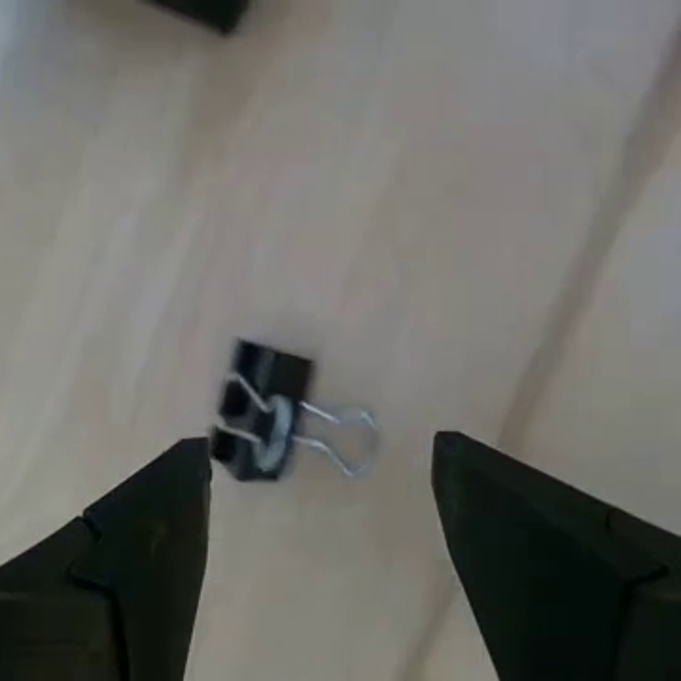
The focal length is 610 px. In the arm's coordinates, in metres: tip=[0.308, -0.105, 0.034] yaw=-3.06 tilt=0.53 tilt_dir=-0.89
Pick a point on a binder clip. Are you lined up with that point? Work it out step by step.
Binder clip: pixel (265, 407)
Where the gripper would land: (358, 437)
Gap right in the picture ≈ -0.021 m
Gap up in the picture ≈ 0.008 m
Picture right, in the arm's axes = (cos(yaw), sin(yaw)) = (cos(-3.06), sin(-3.06)) = (-0.997, -0.082)
Picture up, in the arm's axes = (-sin(yaw), cos(yaw)) = (0.082, -0.997)
Move = gap right × picture right + gap up × picture up = -0.021 × (-0.997, -0.082) + 0.008 × (0.082, -0.997) = (0.022, -0.006) m
Goal = tip + move = (0.308, -0.105) + (0.022, -0.006) = (0.330, -0.111) m
Length of the move = √(0.022² + (-0.006)²) = 0.023 m
Lined up (within 0.02 m)? 0.023 ≥ 0.02, so no
